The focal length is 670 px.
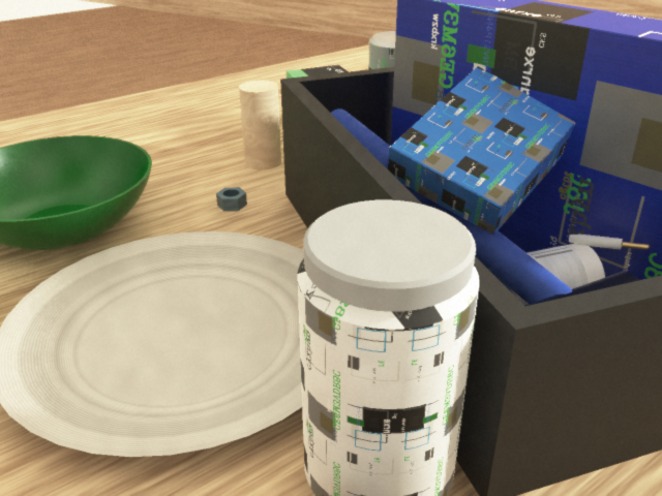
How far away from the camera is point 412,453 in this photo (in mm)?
320

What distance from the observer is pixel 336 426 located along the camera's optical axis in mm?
319

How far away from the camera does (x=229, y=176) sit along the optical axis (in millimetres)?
726

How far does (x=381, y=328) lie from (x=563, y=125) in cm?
28.1

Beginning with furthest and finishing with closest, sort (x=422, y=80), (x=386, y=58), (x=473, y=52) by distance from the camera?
(x=386, y=58), (x=422, y=80), (x=473, y=52)

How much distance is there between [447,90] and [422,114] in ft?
0.119

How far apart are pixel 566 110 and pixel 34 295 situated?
41.8cm

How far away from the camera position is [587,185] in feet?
1.635

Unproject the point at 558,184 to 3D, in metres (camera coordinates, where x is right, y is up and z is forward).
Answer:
(0.175, 0.049, 0.516)

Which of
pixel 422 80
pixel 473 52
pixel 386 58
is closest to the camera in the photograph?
pixel 473 52

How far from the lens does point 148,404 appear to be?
16.70 inches

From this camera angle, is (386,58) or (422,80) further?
(386,58)

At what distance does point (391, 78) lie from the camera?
0.647 metres

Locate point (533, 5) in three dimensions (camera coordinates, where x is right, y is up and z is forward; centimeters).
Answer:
(15.6, 18.7, 51.8)

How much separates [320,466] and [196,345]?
0.163m

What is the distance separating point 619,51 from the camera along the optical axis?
1.462 ft

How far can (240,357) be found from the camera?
0.463 metres

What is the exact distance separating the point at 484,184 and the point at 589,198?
0.102m

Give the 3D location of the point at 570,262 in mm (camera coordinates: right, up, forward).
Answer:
(172, -11, 482)

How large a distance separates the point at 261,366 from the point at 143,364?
81mm

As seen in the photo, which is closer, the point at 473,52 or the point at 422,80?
the point at 473,52

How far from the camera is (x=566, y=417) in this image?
347 mm
